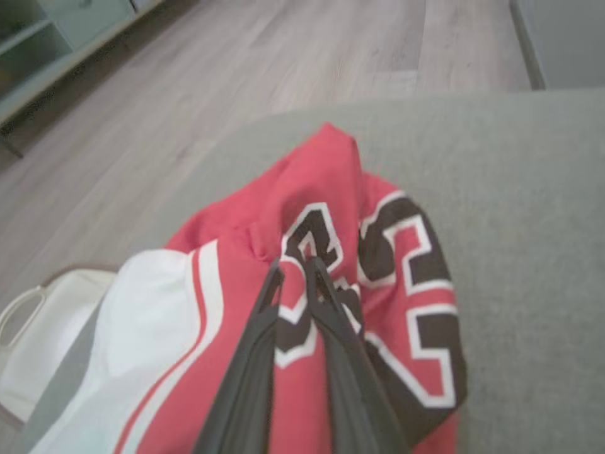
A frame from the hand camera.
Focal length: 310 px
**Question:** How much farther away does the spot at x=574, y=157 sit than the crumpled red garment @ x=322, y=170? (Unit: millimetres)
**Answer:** About 46 millimeters

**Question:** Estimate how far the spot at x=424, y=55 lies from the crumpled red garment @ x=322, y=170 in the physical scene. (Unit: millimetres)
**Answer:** About 1111 millimeters

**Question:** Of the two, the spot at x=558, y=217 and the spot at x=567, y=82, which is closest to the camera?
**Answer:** The spot at x=558, y=217

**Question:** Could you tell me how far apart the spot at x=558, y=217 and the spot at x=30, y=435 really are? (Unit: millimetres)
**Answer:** About 294 millimeters

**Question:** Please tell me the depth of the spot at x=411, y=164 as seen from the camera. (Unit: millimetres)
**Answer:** About 192 millimeters

